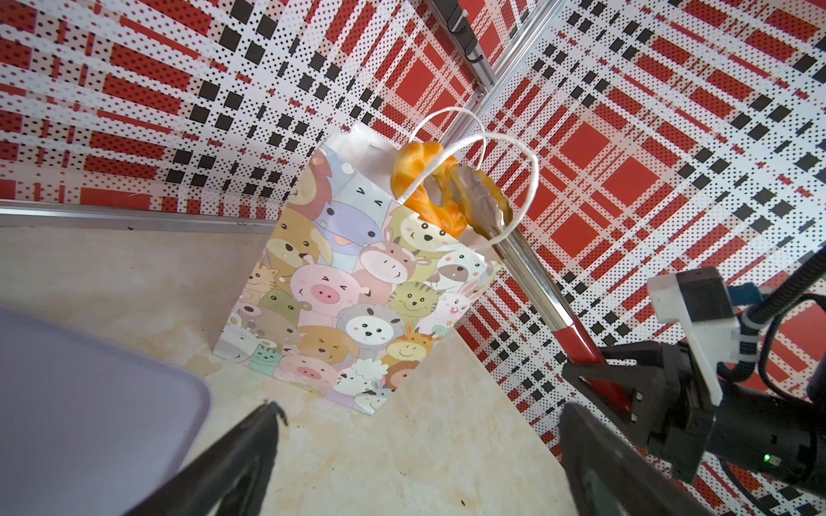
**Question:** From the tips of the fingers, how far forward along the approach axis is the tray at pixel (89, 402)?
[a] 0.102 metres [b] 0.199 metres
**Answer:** a

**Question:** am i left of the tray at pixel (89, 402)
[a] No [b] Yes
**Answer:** a

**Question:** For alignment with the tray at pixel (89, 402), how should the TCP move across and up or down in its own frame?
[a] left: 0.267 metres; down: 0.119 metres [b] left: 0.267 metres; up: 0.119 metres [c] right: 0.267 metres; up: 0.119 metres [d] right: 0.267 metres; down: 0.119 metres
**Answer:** a

